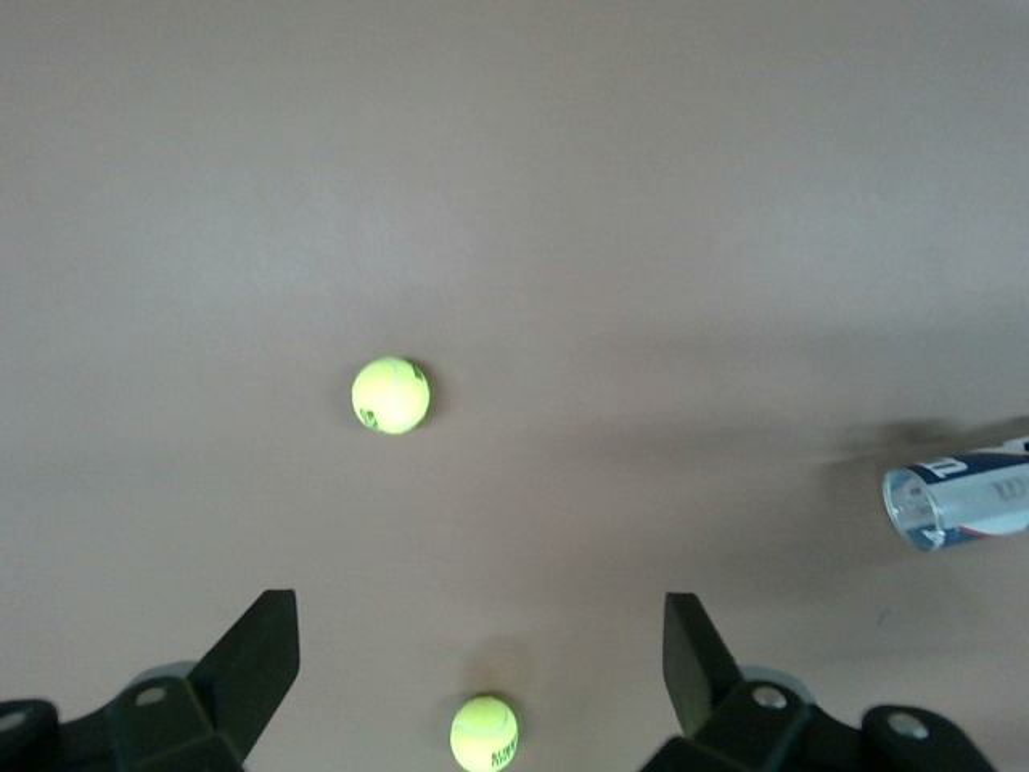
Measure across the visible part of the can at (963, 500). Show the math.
Real size ≈ 7.2 cm
Edges: (953, 457), (974, 540)
Size in pixels = √((974 − 953)² + (540 − 457)²) = 86 px
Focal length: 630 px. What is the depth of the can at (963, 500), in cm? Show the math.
Depth = focal length × real size ÷ size in pixels = 630 × 7.2 ÷ 86 = 52.7 cm
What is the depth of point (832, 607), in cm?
63.4
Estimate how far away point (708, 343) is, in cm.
59.0
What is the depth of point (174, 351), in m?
0.591
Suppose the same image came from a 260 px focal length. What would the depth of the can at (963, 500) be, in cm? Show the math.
Depth = focal length × real size ÷ size in pixels = 260 × 7.2 ÷ 86 = 21.8 cm
